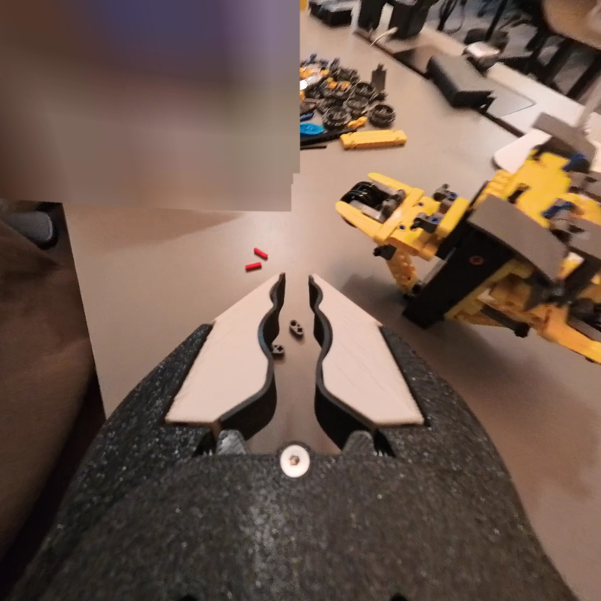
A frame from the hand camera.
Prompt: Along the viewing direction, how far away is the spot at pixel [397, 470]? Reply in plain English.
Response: Depth: 5.1 cm.

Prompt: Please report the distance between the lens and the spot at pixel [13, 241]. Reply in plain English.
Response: Roughly 24.0 cm.

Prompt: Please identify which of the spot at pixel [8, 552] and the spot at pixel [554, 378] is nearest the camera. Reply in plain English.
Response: The spot at pixel [8, 552] is closer.

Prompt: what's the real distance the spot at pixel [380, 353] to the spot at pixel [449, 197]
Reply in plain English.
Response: Best guess: 14.7 cm.

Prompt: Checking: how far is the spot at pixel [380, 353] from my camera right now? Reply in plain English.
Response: 8.3 cm or so.

